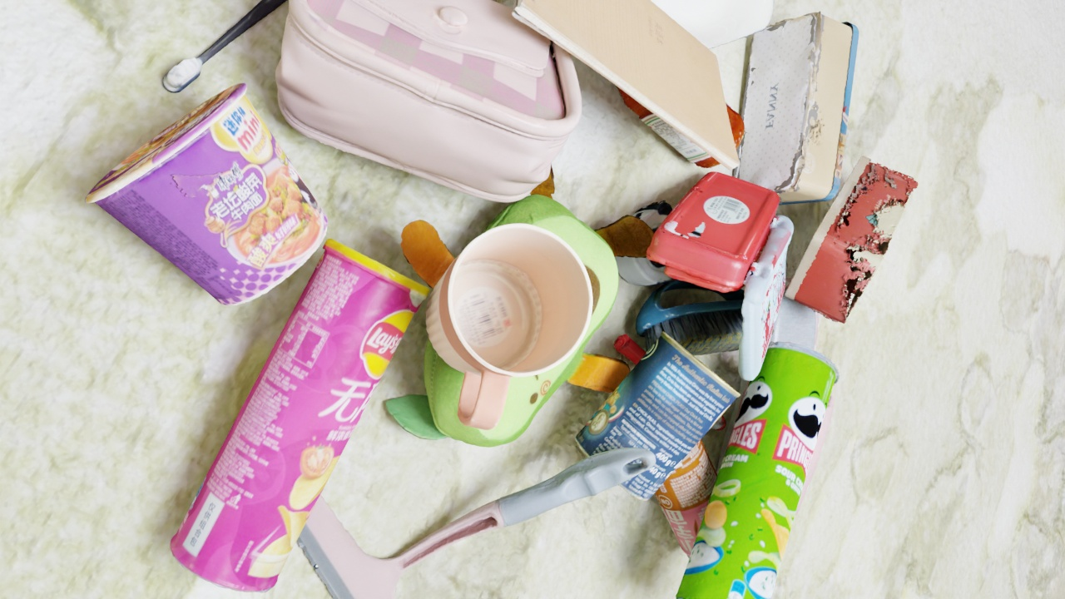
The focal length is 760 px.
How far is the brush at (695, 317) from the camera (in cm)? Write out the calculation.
Edges: (636, 317), (742, 335)
Actual size parallel to the image plane ≈ 9.7 cm
Size in pixels = √((742 − 636)² + (335 − 317)²) = 108 px
Distance from the camera = focal length × actual size / size in pixels = 760 × 9.7 / 108 = 68.3 cm
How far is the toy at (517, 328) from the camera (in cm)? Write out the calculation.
Edges: (515, 202), (513, 441)
Actual size parallel to the image plane ≈ 17.9 cm
Size in pixels = √((515 − 513)² + (441 − 202)²) = 239 px
Distance from the camera = focal length × actual size / size in pixels = 760 × 17.9 / 239 = 56.9 cm
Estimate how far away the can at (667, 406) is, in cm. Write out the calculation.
Edges: (718, 376), (623, 486)
Actual size parallel to the image plane ≈ 11.2 cm
Size in pixels = √((718 − 623)² + (486 − 376)²) = 145 px
Distance from the camera = focal length × actual size / size in pixels = 760 × 11.2 / 145 = 58.7 cm
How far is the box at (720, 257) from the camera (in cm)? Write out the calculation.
Edges: (658, 227), (763, 361)
Actual size parallel to the image plane ≈ 14.2 cm
Size in pixels = √((763 − 658)² + (361 − 227)²) = 170 px
Distance from the camera = focal length × actual size / size in pixels = 760 × 14.2 / 170 = 63.5 cm
